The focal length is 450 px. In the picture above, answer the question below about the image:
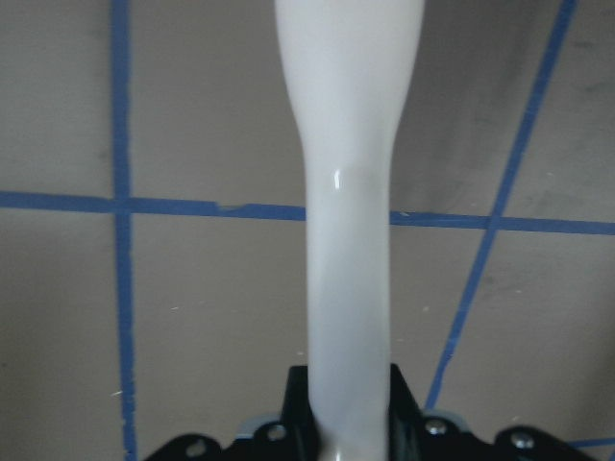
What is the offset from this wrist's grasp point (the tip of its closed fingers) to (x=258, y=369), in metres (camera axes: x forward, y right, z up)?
(0.172, -0.049, -0.045)

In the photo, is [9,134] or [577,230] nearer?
[9,134]

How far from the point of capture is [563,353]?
383 millimetres

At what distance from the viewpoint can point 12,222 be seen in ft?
0.83

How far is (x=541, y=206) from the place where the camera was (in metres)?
0.31

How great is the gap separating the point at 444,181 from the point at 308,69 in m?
0.19

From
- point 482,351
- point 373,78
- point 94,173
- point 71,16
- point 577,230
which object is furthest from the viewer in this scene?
point 482,351

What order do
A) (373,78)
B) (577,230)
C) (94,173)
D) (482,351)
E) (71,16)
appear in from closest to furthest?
(373,78) → (71,16) → (94,173) → (577,230) → (482,351)

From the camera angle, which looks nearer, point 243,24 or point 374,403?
point 374,403

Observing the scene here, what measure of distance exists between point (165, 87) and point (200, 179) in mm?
53

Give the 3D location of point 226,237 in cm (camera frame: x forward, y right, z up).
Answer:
(28.0, -5.2, -0.4)

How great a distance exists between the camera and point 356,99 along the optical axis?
0.12 m

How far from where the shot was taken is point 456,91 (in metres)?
0.26

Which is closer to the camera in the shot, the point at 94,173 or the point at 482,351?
the point at 94,173

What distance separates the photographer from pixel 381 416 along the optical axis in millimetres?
130

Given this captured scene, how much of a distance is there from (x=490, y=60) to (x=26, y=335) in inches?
13.13

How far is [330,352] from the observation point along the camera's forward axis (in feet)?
0.42

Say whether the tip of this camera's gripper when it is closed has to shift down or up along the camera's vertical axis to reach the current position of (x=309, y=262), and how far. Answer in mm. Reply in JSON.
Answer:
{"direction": "up", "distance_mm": 49}

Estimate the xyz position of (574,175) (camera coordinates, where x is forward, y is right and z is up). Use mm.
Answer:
(303, 181, 39)

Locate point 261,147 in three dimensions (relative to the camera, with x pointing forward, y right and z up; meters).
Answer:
(0.258, -0.027, 0.049)

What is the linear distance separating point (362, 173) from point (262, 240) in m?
0.17

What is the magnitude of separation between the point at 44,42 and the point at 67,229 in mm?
102

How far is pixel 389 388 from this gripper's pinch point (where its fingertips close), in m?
0.03

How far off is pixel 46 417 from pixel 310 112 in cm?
31.7

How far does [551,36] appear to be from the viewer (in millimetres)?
258

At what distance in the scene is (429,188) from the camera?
0.29 meters

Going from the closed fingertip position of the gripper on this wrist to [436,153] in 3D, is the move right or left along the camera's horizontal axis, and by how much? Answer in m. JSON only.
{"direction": "right", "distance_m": 0.068}
